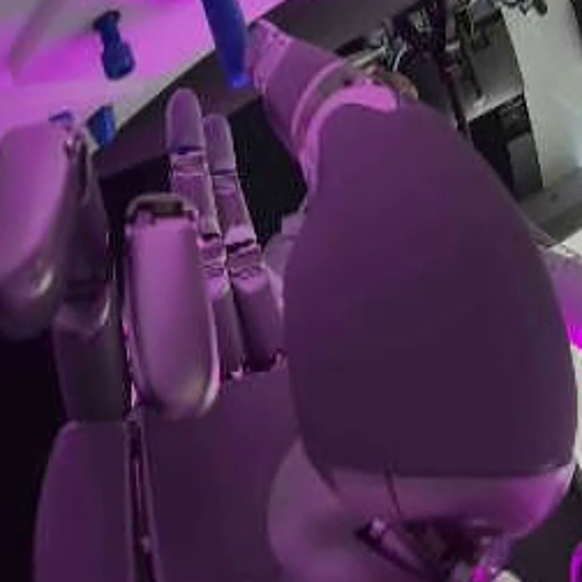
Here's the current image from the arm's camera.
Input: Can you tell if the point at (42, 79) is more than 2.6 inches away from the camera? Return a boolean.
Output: true
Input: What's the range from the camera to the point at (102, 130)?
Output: about 6.8 inches
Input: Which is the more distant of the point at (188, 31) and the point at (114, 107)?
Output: the point at (114, 107)
